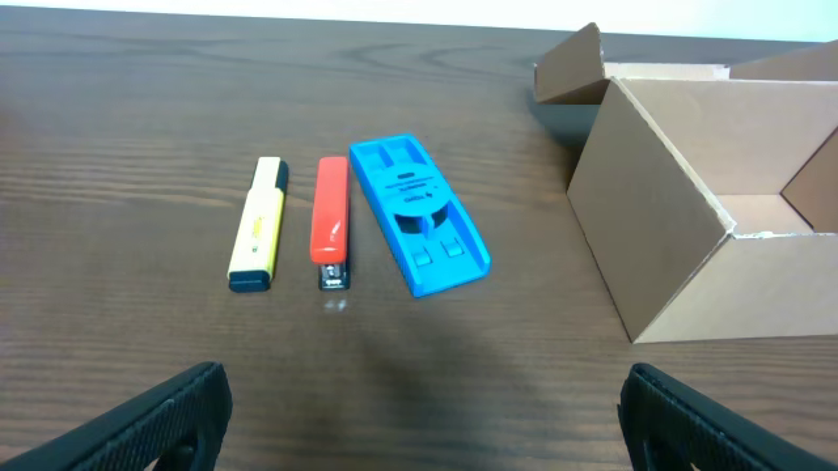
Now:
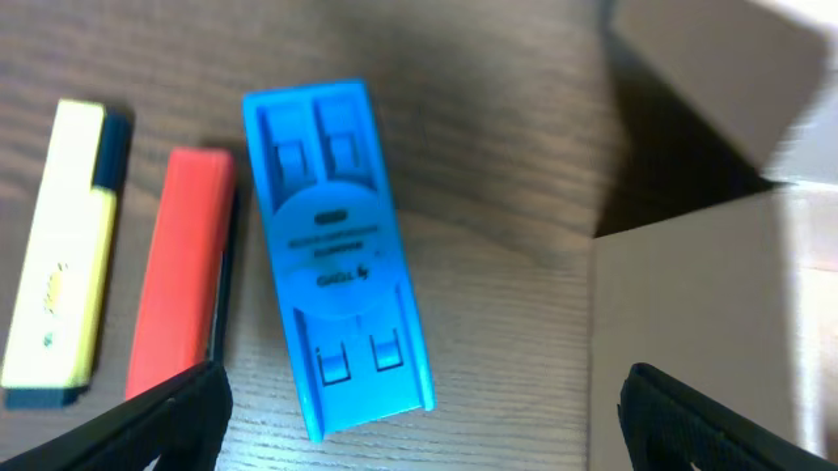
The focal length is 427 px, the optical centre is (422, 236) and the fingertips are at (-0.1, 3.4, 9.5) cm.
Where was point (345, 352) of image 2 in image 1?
[426, 250]
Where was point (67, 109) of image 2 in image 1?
[263, 159]
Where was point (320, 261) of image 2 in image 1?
[403, 192]
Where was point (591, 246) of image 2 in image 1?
[565, 197]
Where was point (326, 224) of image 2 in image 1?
[404, 178]
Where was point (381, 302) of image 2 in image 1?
[443, 223]
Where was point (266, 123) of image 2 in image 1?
[363, 151]
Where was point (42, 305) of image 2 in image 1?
[251, 235]
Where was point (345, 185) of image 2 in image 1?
[409, 163]
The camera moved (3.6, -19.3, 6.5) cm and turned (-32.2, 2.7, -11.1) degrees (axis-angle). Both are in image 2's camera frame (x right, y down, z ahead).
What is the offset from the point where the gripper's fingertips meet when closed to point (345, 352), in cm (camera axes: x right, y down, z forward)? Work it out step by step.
Match in image 1: (426, 250)
Lens distortion: small
Without the rotation = (426, 250) rotated by (32.2, -2.7, 11.1) degrees = (428, -14)
Shift in y = -14 - 352 = -366 px
Pixels from centre = -14 - 236 = -250 px
Depth = (focal length * move down - pixels from centre * move ahead) / shift = (427 * (-19.3) - (-250) * 6.5) / (-366) = (-8241.1 - (-1625)) / (-366) = -6616.1 / (-366) = 18.1 cm
Right of the camera = (x - centre x) * depth / focal length = (345 - 422) * 18.1 / 427 = -3.3 cm
Down from the camera = (y - centre y) * depth / focal length = (352 - 236) * 18.1 / 427 = 4.9 cm
From the fingertips = (right, down, depth) - fingertips = (-3.3, 4.9, 18.1) - (-0.1, 3.4, 9.5) = (-3.2, 1.5, 8.6) cm
Between the fingers? no
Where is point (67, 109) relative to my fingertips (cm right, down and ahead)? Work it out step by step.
Match in image 1: (263, 159)
Lens distortion: small
Without the rotation = (263, 159) rotated by (32.2, -2.7, 11.1) degrees = (230, -210)
Shift in y = -210 - 109 = -319 px
Pixels from centre = -210 - 236 = -446 px
Depth = (focal length * move down - pixels from centre * move ahead) / shift = (427 * (-19.3) - (-446) * 6.5) / (-319) = (-8241.1 - (-2899)) / (-319) = -5342.1 / (-319) = 16.7 cm
Right of the camera ~ -14.1 cm
Down from the camera ~ -5.0 cm
From the fingertips = (right, down, depth) - fingertips = (-14.1, -5.0, 16.7) - (-0.1, 3.4, 9.5) = (-14.0, -8.4, 7.2) cm
Between the fingers? no
